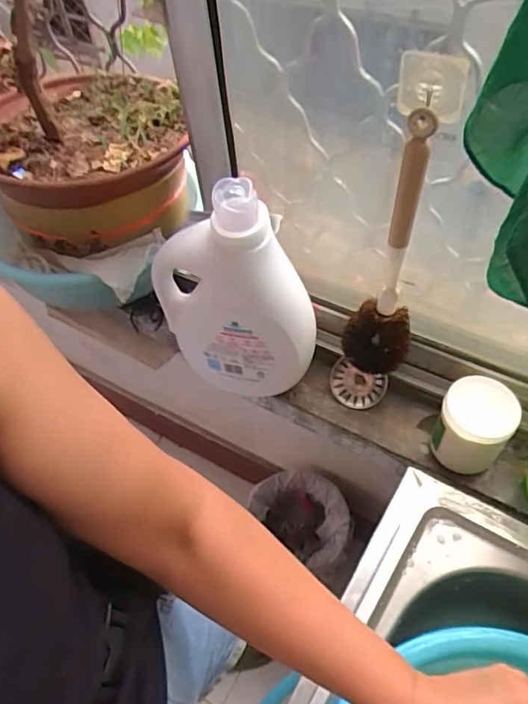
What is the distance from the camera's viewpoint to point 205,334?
0.681 m

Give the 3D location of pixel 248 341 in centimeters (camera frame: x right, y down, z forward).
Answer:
(-1.9, -1.2, 66.7)

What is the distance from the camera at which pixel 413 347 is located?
0.705m

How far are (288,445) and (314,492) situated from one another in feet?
0.369

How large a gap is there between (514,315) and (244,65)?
0.493 m

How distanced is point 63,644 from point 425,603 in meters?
0.509

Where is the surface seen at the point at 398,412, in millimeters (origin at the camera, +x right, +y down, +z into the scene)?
(181, 82, 751)

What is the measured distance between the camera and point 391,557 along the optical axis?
653mm

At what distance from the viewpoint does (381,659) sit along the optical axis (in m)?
0.365

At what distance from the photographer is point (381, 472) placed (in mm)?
1081

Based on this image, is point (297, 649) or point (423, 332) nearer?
point (297, 649)

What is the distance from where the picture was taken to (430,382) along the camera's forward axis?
0.726 m

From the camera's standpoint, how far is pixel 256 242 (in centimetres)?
57.0

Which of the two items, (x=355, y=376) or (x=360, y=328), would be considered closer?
(x=360, y=328)

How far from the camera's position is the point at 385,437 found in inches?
29.02

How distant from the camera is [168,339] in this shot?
31.63 inches

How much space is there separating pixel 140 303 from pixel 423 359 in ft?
1.306

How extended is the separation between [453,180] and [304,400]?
0.331m

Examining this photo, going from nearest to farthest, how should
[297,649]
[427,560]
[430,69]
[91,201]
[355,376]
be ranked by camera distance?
[297,649]
[430,69]
[427,560]
[91,201]
[355,376]

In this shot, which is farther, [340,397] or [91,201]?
[340,397]

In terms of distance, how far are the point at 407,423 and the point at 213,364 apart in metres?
0.270

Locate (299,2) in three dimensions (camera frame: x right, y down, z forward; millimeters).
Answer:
(38, -381, 622)

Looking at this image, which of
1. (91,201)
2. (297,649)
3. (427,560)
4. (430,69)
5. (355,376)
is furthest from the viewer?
(355,376)
